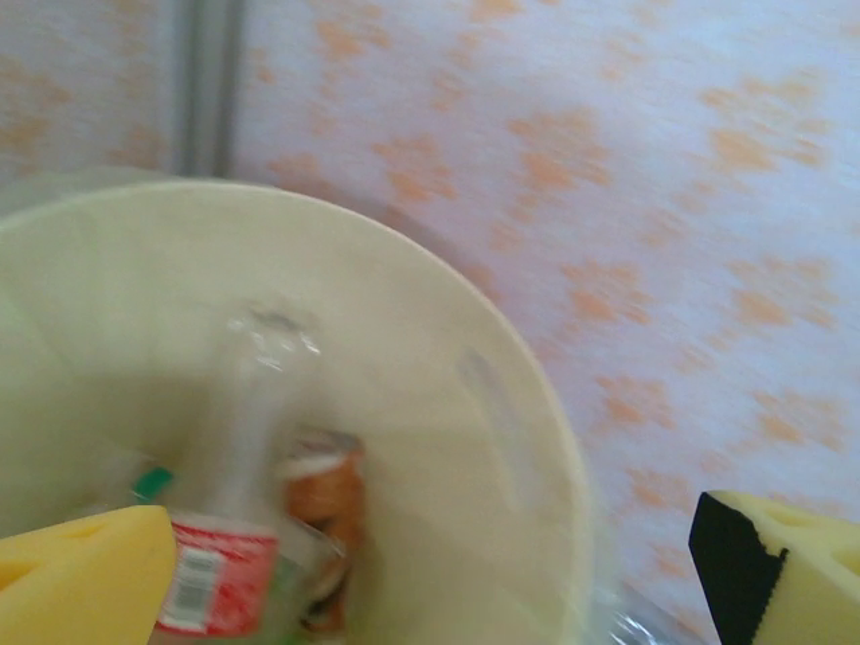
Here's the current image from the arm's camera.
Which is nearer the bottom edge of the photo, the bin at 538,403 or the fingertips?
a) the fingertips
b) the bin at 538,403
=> a)
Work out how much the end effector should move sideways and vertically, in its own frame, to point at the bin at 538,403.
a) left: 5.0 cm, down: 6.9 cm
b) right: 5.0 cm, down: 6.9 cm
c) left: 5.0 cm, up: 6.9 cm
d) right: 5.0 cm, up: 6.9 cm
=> b)
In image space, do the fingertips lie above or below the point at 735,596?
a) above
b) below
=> a)
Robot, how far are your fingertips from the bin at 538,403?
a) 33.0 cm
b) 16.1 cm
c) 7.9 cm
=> b)
